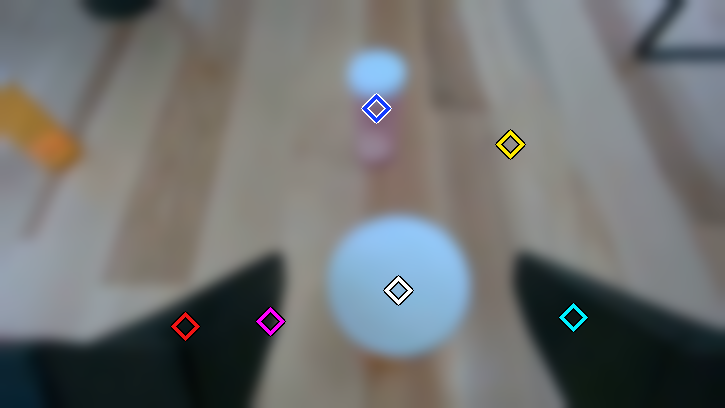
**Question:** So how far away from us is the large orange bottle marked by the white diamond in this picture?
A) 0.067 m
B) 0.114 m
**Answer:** B

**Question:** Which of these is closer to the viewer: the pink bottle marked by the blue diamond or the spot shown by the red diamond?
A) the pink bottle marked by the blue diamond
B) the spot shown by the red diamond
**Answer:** B

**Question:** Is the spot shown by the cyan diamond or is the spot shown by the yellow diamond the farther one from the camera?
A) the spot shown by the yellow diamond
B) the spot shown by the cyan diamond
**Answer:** A

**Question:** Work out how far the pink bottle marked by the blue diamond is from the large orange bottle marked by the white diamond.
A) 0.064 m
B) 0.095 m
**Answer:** B

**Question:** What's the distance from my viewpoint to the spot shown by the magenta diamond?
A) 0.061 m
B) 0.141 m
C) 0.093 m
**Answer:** C

